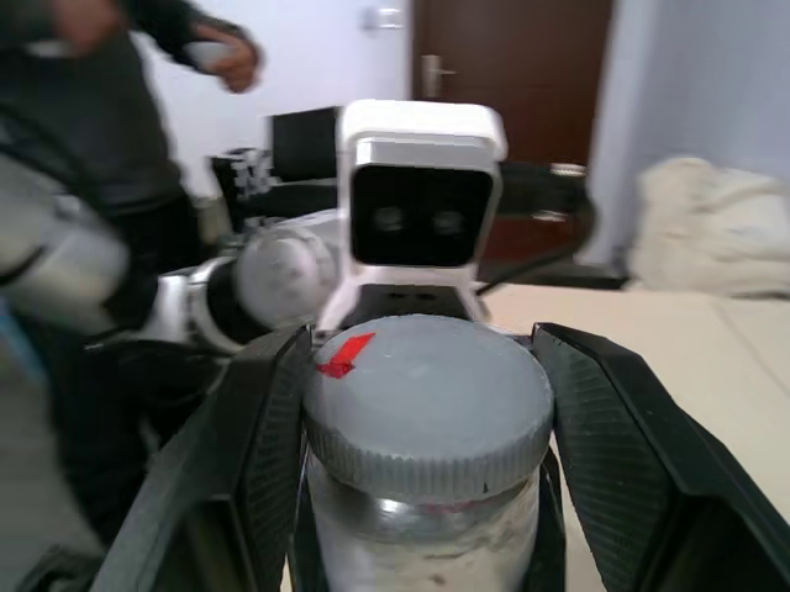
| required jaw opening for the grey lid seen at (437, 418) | 4.1 cm |
